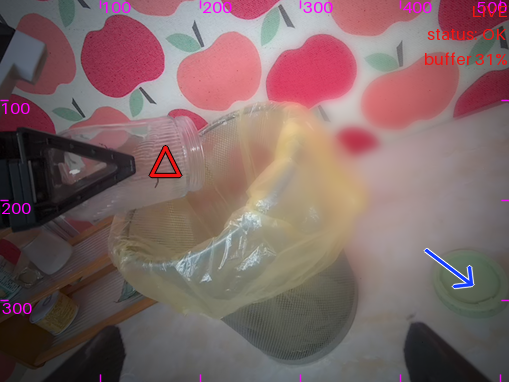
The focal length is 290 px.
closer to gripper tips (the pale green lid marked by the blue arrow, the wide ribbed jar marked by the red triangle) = The wide ribbed jar
